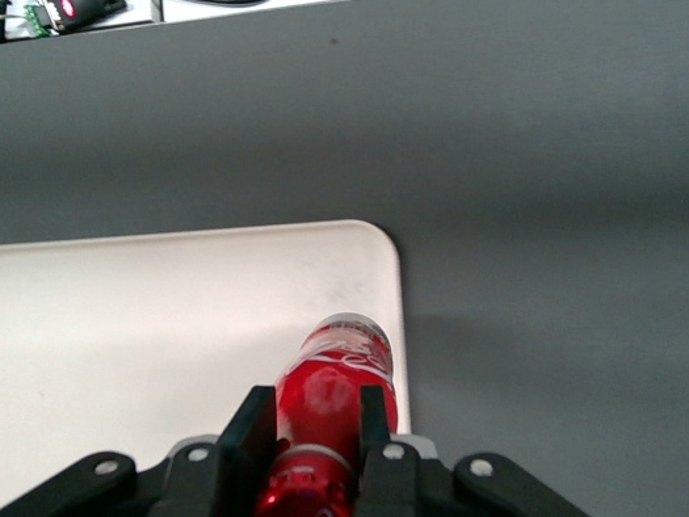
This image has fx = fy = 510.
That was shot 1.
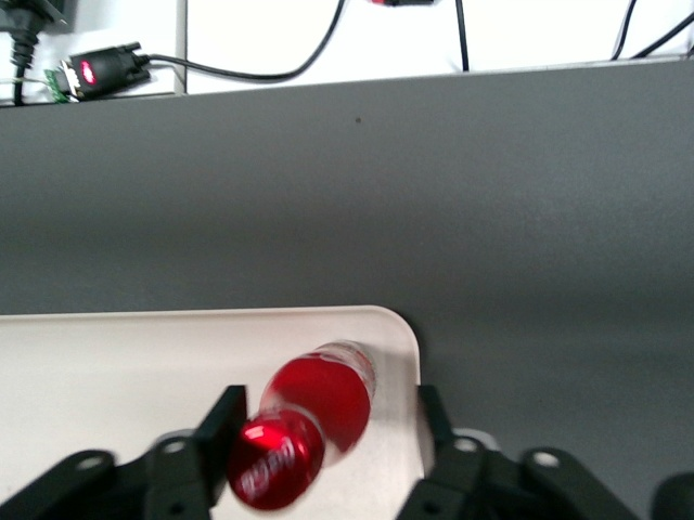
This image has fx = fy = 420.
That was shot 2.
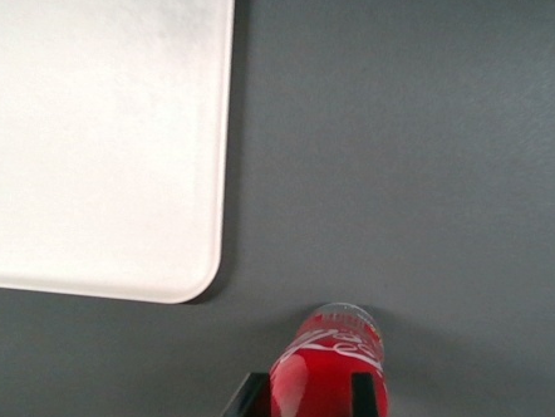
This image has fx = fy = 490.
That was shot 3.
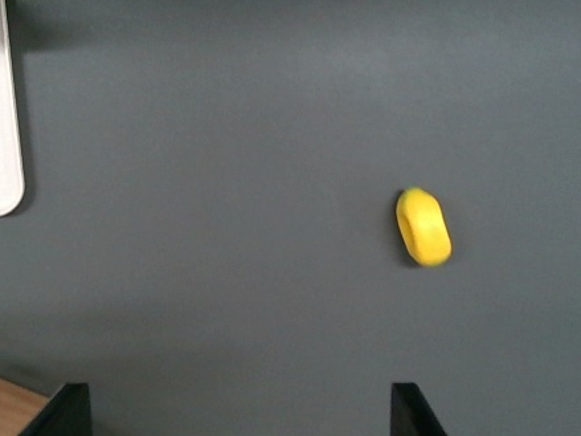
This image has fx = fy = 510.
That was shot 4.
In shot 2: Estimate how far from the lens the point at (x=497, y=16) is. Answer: The depth is 34.0 centimetres.
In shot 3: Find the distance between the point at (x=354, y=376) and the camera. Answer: The depth is 14.3 centimetres.
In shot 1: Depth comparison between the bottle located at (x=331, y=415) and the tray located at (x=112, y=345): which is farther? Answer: The tray, by depth.
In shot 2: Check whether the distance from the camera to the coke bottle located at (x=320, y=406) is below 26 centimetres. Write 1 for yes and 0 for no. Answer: 1
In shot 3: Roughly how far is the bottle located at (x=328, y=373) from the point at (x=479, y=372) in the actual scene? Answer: Roughly 17.1 centimetres in a straight line.
